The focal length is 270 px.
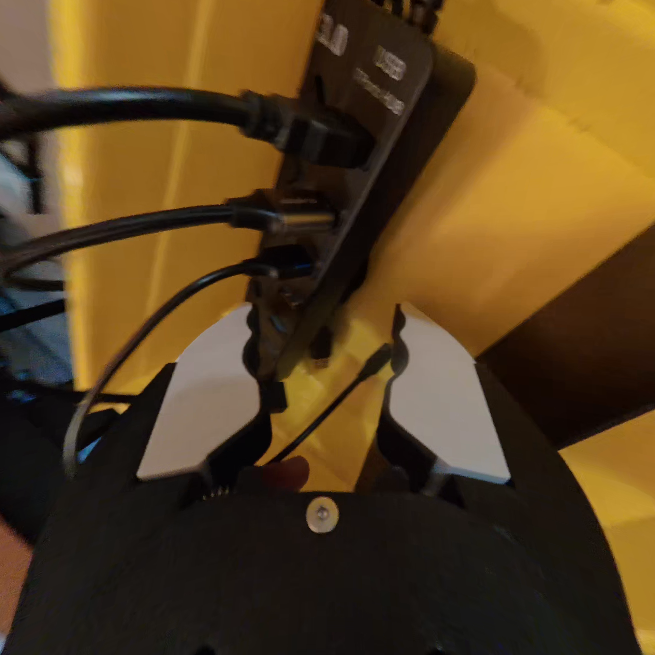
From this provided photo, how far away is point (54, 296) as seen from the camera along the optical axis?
175.0 centimetres

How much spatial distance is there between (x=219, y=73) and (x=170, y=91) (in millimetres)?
32

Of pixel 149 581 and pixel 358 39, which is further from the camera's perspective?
pixel 358 39

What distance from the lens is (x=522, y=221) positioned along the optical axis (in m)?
0.119

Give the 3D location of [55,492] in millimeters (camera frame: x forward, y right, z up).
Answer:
(227, -225, -136)

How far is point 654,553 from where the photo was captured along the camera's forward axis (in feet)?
0.468

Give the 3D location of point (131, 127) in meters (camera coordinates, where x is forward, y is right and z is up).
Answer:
(0.071, -0.050, 0.051)

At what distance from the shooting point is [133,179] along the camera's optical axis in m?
0.081

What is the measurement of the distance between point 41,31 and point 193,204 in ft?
0.686

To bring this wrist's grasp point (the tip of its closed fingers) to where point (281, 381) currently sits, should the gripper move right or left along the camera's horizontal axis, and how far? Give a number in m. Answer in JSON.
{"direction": "left", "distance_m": 0.026}

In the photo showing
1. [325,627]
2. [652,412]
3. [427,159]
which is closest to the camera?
[325,627]

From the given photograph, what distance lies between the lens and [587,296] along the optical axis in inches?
4.21

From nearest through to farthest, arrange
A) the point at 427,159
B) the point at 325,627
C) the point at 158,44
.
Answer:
the point at 325,627 < the point at 158,44 < the point at 427,159

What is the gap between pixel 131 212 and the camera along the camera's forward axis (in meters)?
0.087

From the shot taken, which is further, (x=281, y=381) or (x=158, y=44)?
(x=281, y=381)

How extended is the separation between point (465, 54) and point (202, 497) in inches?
6.64

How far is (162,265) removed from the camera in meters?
0.109

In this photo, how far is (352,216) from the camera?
0.090m

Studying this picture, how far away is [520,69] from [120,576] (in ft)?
0.558

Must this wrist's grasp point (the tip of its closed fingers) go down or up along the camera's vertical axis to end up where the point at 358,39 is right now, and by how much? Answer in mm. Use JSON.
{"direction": "up", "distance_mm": 69}

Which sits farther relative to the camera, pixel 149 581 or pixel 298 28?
pixel 298 28

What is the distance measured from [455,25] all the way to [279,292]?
11.3 centimetres

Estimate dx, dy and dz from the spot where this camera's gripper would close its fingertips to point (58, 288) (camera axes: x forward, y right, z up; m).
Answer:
(0.005, -0.145, 0.012)

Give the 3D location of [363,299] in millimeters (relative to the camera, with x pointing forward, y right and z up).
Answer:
(164, 21, 17)

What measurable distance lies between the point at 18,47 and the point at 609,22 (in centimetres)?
32.3

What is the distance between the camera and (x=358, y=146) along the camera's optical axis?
76 millimetres

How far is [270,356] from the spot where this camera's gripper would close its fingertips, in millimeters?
38
